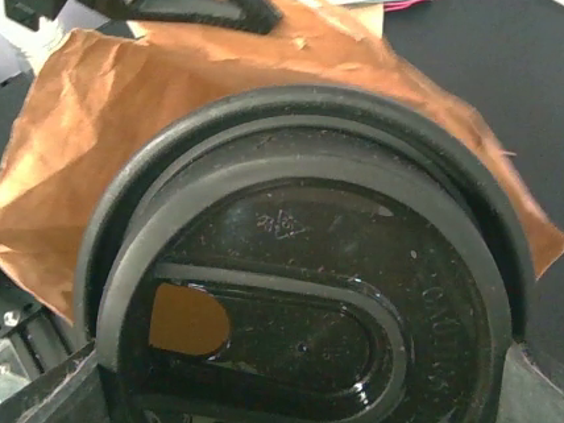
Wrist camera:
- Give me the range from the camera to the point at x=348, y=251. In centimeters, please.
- approximately 8.6 centimeters
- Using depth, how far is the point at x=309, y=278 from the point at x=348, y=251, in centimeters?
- approximately 0.8 centimeters
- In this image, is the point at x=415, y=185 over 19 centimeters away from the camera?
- no
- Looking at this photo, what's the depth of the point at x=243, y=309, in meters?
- approximately 0.089 meters
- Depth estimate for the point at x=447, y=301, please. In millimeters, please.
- approximately 87 millimeters
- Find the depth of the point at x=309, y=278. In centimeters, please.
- approximately 8.6 centimeters
